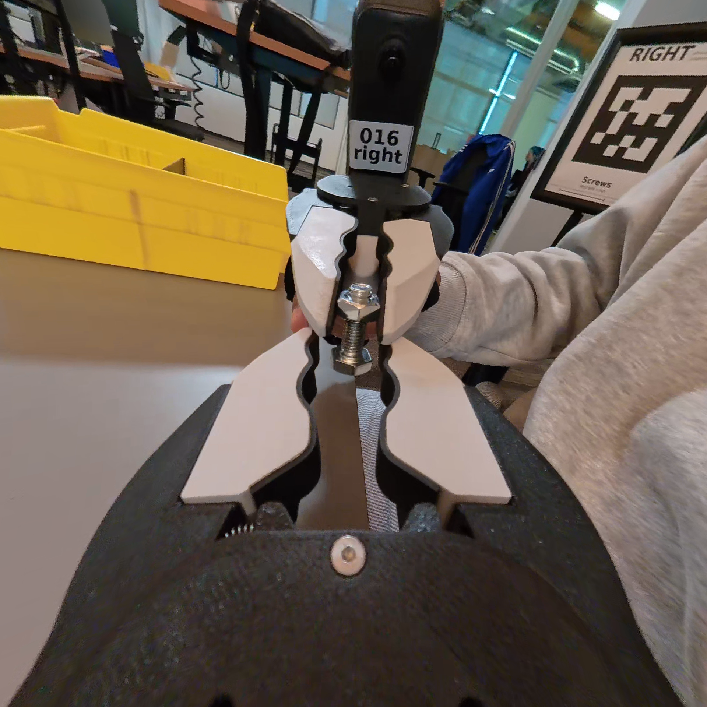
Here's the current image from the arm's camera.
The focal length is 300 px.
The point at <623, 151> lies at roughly sixty-two centimetres from the camera.
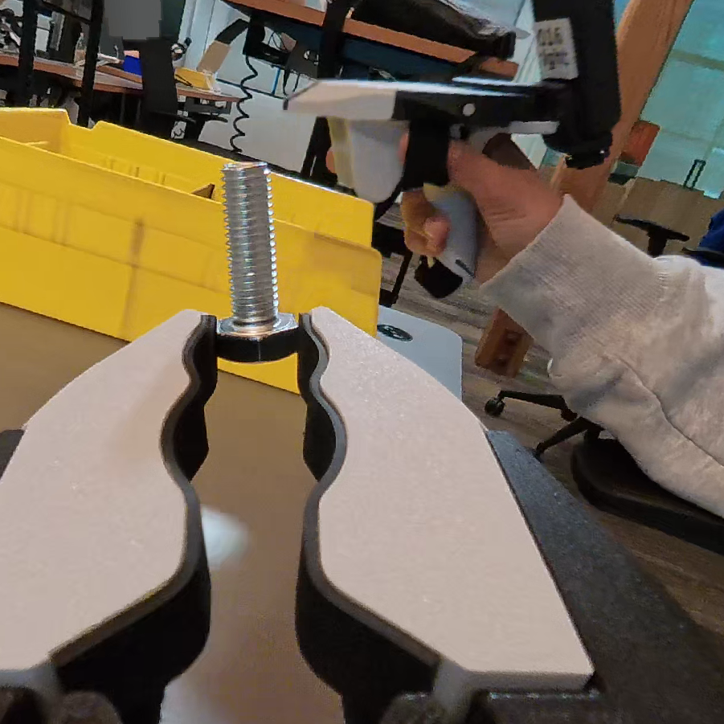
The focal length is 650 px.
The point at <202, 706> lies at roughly nineteen centimetres from the camera.
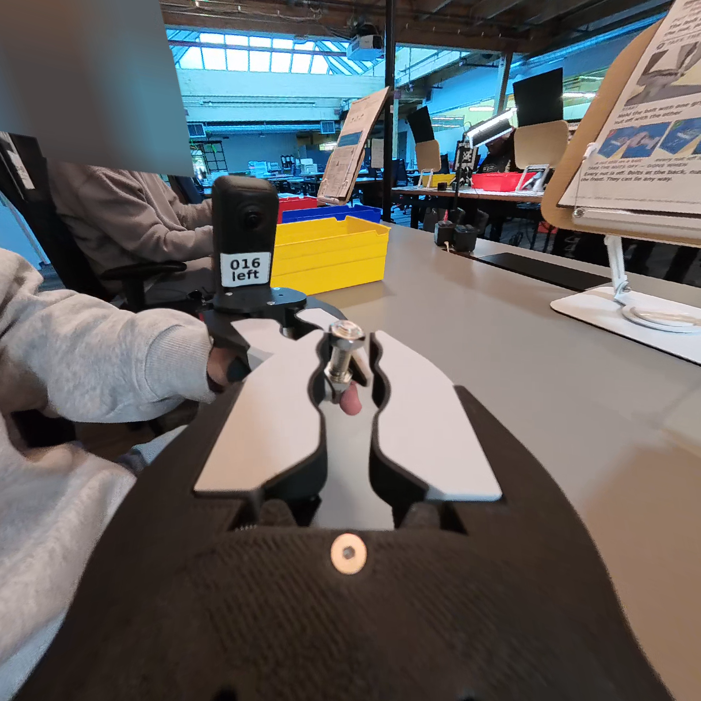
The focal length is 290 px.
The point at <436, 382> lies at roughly ten centimetres from the camera.
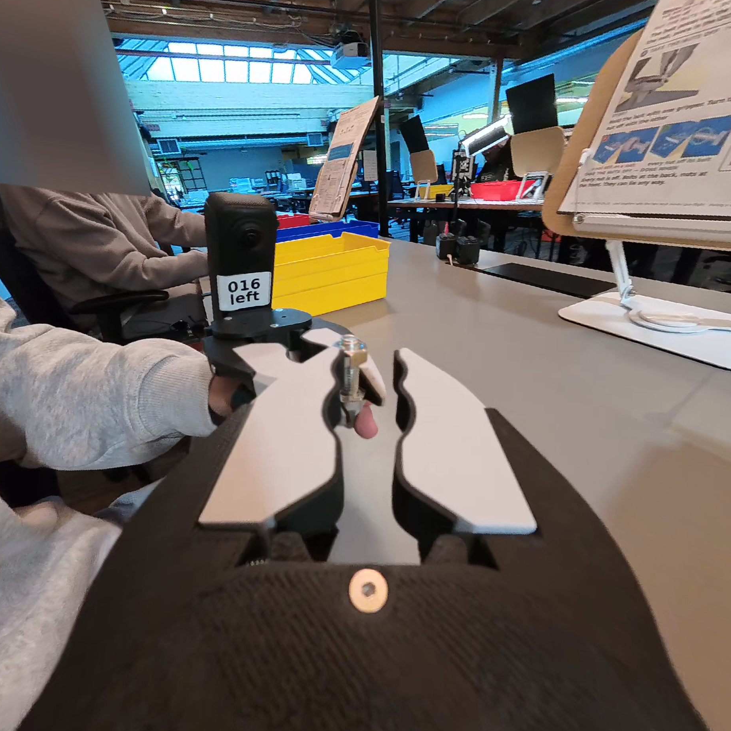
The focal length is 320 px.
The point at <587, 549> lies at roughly six centimetres from the camera.
